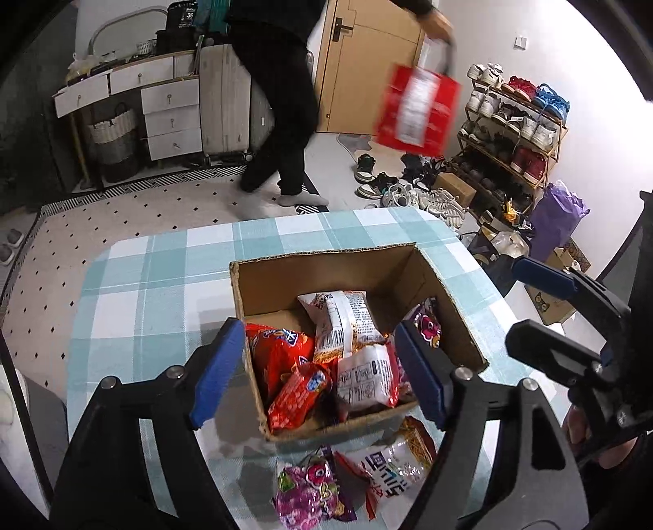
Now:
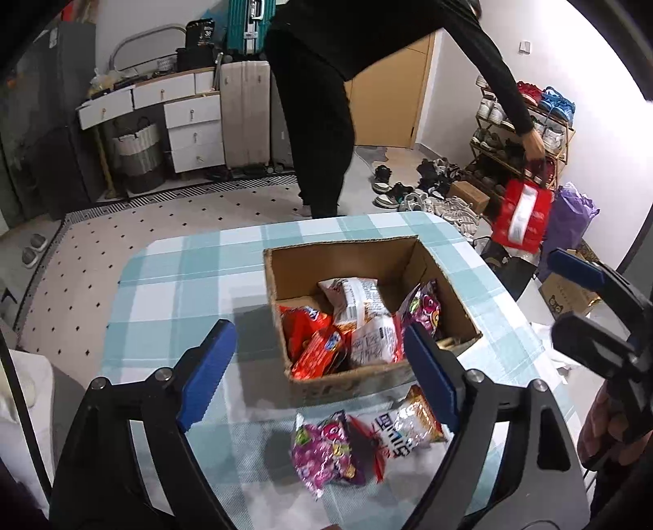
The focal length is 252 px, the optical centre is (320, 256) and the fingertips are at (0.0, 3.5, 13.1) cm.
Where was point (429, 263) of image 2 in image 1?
[429, 276]
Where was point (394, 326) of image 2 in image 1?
[389, 357]
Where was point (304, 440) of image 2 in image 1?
[287, 486]
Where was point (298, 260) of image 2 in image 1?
[272, 273]
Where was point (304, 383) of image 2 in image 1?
[283, 439]
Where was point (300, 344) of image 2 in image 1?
[277, 378]
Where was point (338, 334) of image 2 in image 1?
[322, 372]
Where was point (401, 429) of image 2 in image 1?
[395, 468]
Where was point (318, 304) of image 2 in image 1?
[298, 321]
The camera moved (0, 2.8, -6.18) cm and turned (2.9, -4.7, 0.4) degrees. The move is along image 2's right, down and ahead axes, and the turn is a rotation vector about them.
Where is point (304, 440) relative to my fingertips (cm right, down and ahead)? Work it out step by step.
Same point in image 1: (287, 486)
Lens distortion: too large to triangulate
Depth by eye ≈ 20.7 cm
Right of the camera ≈ -1.6 cm
Down from the camera ≈ 18.9 cm
From the fingertips = (right, down, depth) - fingertips = (-1.6, 18.9, 20.7) - (0.0, 3.5, 13.1) = (-1.6, 15.4, 7.6) cm
Between the fingers? no
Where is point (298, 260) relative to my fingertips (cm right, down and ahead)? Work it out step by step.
Same point in image 1: (272, 273)
Lens distortion: small
Without the rotation = (272, 273) rotated by (-2.9, 4.7, -0.4) degrees = (293, 286)
Parallax in y = 286 - 260 = 26 px
Pixels from centre = 286 - 256 = 30 px
Depth = (focal length * move down - pixels from centre * move ahead) / parallax = (252 * 2.8 - 30 * (-6.18)) / 26 = (705.6 - (-185.4)) / 26 = 891 / 26 = 34.3 cm
Right of the camera = (x - centre x) * depth / focal length = (298 - 320) * 34.3 / 252 = -3.0 cm
Down from the camera = (y - centre y) * depth / focal length = (260 - 256) * 34.3 / 252 = 0.5 cm
From the fingertips = (right, down, depth) - fingertips = (-3.0, 0.5, 34.3) - (0.0, 3.5, 13.1) = (-3.0, -3.0, 21.2) cm
Between the fingers? no
